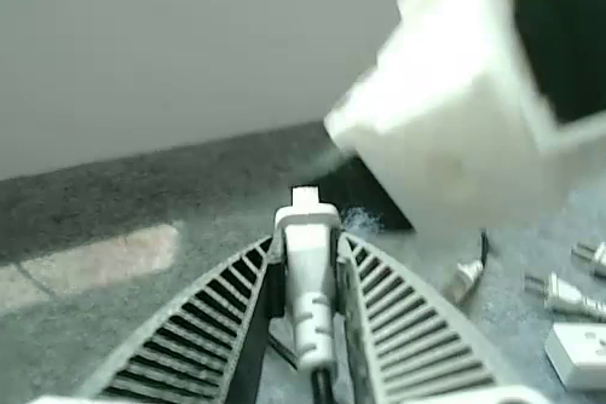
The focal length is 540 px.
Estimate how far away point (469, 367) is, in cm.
8.7
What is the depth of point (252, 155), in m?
0.532
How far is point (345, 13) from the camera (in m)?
0.518
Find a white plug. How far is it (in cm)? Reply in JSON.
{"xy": [590, 356], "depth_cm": 30.3}
